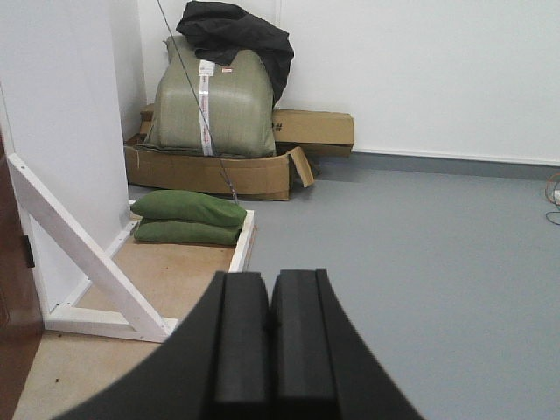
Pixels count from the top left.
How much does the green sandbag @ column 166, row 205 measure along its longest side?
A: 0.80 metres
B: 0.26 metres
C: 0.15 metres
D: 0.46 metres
D
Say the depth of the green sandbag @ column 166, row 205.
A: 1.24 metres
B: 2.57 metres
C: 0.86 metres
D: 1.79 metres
D
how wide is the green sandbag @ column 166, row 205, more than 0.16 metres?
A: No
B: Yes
A
